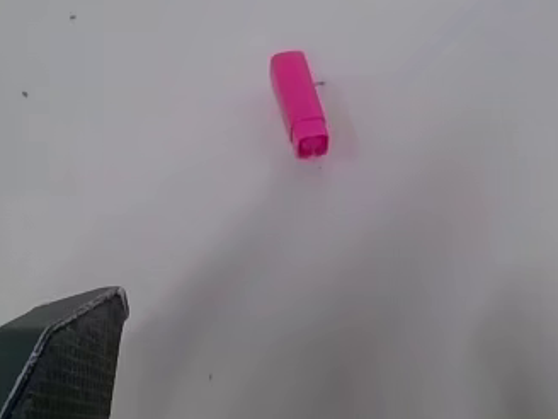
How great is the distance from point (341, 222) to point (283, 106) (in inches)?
1.25

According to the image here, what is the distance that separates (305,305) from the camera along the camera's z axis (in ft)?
0.469

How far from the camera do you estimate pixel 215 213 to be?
157 mm

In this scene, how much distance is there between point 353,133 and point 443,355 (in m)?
0.063

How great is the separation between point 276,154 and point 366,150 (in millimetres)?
22

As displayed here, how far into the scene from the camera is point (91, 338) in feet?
0.282

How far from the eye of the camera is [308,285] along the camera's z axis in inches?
5.76

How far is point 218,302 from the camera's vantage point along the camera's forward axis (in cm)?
14.3

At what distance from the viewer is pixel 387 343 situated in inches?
5.40

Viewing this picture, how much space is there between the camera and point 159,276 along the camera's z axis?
14.7cm

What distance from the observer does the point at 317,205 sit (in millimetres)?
159

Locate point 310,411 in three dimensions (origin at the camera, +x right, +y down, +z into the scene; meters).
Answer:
(0.006, 0.039, 0.128)

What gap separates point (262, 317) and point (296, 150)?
0.139 ft

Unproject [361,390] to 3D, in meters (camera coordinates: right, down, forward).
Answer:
(0.016, 0.036, 0.131)

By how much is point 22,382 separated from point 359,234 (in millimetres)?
100

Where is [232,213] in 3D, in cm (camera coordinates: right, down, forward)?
(-1.1, 0.1, 15.8)

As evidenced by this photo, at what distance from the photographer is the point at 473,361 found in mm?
134
